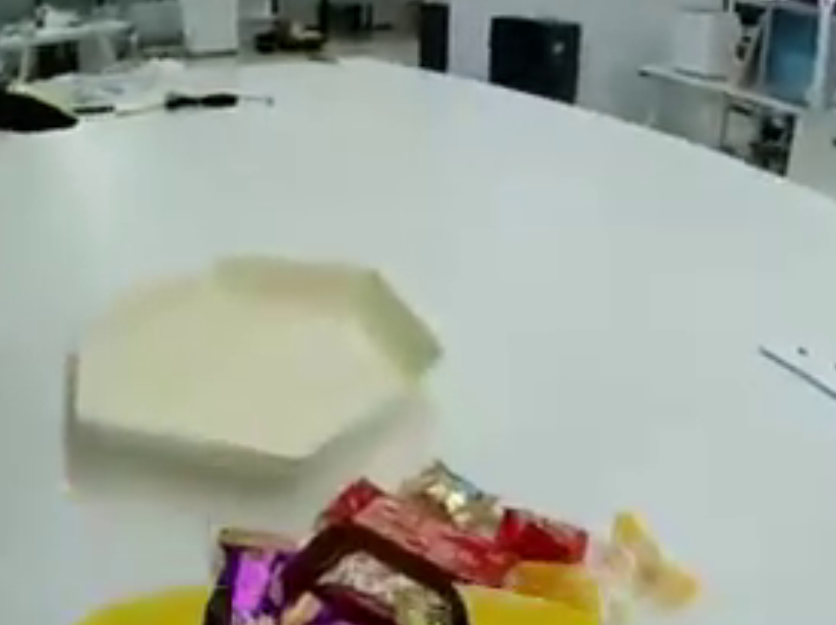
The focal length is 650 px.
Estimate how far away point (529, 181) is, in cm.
76.0
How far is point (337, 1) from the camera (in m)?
5.76
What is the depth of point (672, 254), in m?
0.57
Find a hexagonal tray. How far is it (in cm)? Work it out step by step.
Location: (248, 361)
Opposite edges: (80, 348), (424, 374)
Size in pixels = √((424 − 80)² + (374 − 348)²) = 345 px
Actual size ≈ 20.7 cm
Distance = focal length × actual size / size in pixels = 650 × 20.7 / 345 = 39.0 cm
